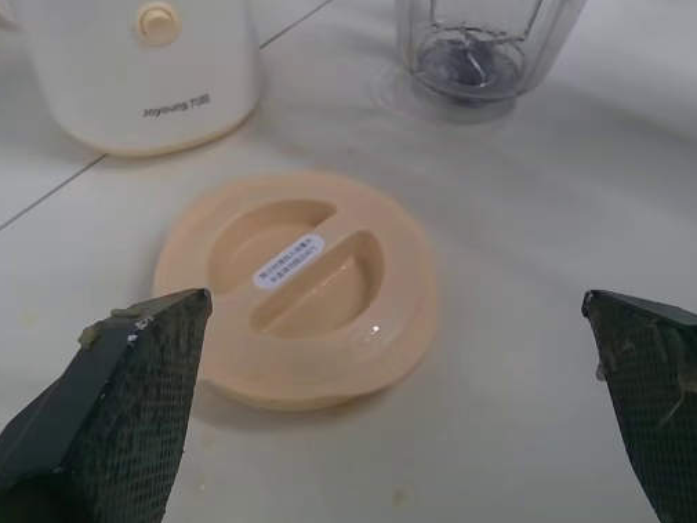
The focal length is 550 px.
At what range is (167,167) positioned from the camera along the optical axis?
32.6 centimetres

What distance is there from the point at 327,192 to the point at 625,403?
8.37 inches

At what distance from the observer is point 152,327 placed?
0.08 metres

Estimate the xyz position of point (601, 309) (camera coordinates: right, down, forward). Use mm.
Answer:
(43, 8, 94)

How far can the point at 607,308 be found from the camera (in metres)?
0.09

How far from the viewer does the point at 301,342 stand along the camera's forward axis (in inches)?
8.90

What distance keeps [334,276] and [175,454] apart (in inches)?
7.04

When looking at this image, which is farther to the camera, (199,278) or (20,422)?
(199,278)

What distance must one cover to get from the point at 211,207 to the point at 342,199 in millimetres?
66

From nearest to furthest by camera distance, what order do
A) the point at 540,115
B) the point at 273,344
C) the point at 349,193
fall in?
the point at 273,344
the point at 349,193
the point at 540,115

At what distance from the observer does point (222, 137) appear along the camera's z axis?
346mm

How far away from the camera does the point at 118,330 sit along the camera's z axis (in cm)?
7.3

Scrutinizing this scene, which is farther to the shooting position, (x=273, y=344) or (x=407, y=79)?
(x=407, y=79)

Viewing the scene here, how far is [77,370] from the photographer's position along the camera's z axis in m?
0.07

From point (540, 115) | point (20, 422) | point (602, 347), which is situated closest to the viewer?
point (20, 422)

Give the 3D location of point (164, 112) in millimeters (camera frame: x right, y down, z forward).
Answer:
(-104, -84, 308)

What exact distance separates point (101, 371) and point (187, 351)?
0.082ft

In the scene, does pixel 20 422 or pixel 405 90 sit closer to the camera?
pixel 20 422

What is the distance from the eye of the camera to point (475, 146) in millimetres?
343

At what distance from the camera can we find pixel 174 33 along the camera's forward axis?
0.923ft

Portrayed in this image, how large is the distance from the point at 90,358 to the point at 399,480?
0.17m

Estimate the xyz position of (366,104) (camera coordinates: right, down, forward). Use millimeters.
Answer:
(12, -106, 368)

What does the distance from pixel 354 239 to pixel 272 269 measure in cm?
4.4
